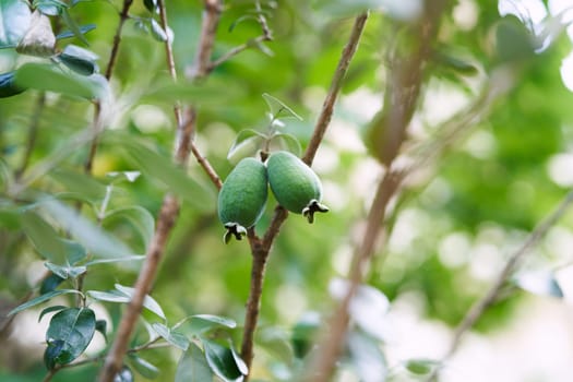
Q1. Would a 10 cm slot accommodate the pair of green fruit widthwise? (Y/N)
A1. Y

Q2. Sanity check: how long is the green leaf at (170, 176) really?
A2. I'd put the green leaf at (170, 176) at 6.0 cm.

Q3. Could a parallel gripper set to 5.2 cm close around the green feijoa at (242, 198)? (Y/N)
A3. Y

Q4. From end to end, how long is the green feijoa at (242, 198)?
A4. That's around 5.5 cm.

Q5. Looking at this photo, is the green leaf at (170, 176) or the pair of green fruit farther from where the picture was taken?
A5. Probably the pair of green fruit.

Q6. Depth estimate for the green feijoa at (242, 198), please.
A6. Somewhere near 58.9 cm.

